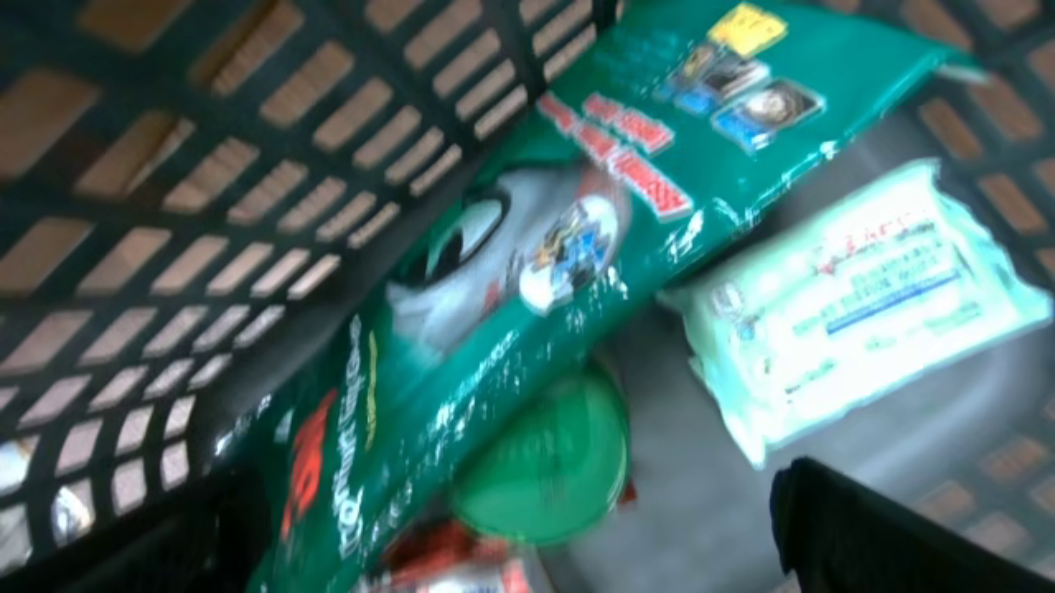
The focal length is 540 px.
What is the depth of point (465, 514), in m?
0.176
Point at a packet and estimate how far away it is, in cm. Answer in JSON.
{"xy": [614, 191], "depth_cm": 13.9}
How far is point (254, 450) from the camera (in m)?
0.253
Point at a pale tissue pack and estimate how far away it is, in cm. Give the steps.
Pixel: (881, 290)
Edges: (707, 385), (991, 235)
Size in pixels = sqrt((991 - 707)^2 + (385 - 235)^2) = 321 px
Actual size ≈ 11.9 cm
Depth = focal length * actual size / size in pixels = 540 * 11.9 / 321 = 20.0 cm
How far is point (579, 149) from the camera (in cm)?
16.8
